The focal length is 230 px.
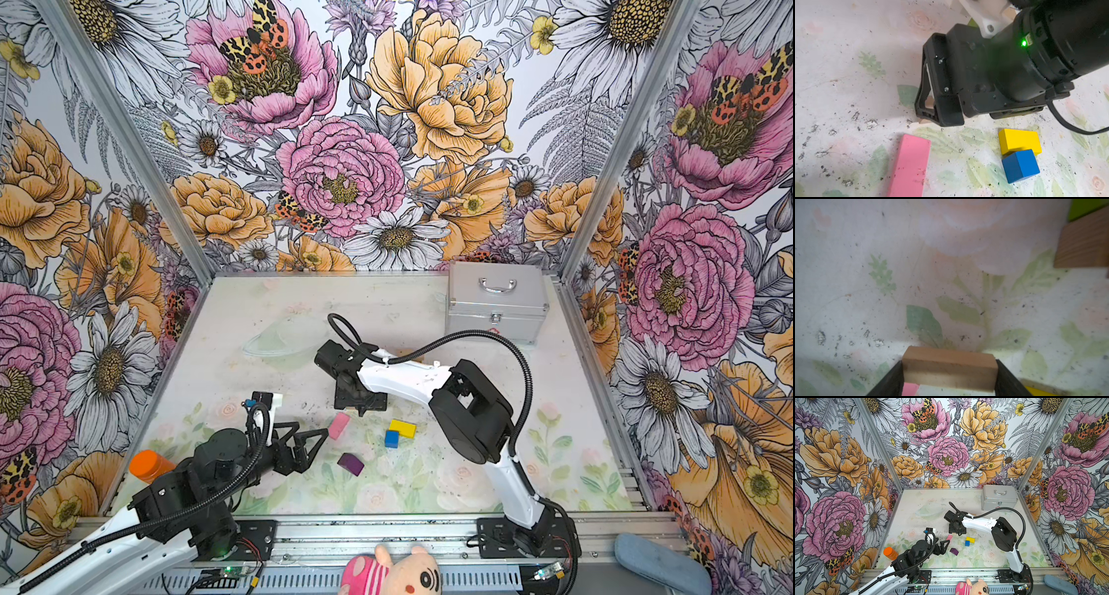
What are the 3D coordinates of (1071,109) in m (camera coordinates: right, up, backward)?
(0.230, -0.018, -0.412)

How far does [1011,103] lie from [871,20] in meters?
0.219

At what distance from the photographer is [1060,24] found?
126 millimetres

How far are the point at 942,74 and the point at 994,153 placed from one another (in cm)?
15.3

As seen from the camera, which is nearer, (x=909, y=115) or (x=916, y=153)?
(x=916, y=153)

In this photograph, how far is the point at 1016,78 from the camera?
0.159m

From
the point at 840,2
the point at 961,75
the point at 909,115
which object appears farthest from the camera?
the point at 840,2

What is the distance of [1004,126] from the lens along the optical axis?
32.2 centimetres

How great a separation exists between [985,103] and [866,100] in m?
0.146

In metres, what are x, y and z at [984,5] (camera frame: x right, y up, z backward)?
(0.030, 0.077, -0.205)

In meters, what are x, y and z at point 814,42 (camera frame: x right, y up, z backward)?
(-0.138, 0.054, -0.269)

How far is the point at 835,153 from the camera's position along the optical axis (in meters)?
0.225

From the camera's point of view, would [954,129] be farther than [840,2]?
No

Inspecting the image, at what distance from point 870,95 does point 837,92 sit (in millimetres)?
29

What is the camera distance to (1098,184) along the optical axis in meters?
0.346

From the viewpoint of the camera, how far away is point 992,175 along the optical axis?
276 millimetres

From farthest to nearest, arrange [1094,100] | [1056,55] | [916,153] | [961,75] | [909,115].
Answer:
[1094,100] > [909,115] > [916,153] > [961,75] > [1056,55]

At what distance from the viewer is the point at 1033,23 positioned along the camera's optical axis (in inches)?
5.57

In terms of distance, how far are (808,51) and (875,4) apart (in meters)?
0.108

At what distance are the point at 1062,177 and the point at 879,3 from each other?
344 mm

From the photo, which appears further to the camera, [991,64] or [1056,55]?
[991,64]

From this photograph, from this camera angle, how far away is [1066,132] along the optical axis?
0.373 meters

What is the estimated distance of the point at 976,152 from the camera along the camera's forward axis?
11.14 inches
